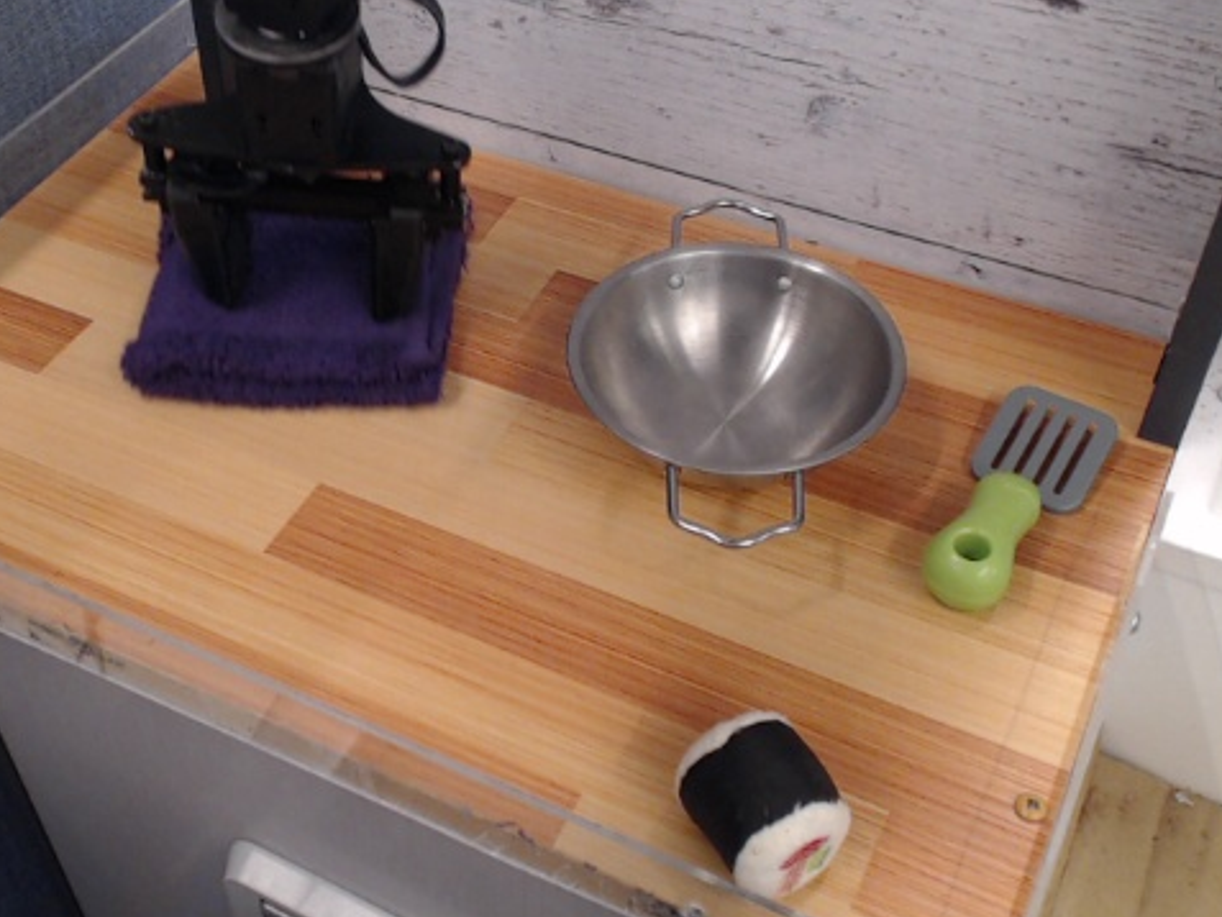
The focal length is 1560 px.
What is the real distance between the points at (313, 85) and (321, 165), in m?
0.029
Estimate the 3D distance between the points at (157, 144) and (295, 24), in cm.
7.0
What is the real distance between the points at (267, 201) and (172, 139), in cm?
3.5
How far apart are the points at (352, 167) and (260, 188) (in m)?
0.035
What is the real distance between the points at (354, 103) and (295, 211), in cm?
3.8
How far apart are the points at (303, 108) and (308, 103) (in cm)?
0.3
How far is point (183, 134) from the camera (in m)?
0.466
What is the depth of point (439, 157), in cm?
46.3
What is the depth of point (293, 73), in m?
0.435
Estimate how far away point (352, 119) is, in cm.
47.2
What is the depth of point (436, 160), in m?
0.462
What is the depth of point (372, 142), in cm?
46.6
